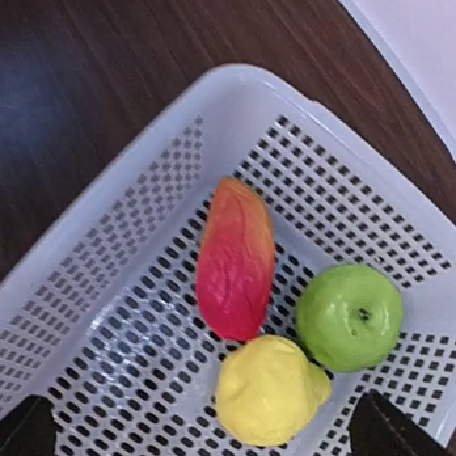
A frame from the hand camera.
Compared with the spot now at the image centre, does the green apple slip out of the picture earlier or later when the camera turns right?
Later
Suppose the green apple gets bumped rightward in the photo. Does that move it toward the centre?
No
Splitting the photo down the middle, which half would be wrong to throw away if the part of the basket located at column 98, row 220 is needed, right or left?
Left
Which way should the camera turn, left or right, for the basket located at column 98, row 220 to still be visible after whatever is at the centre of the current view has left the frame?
Left
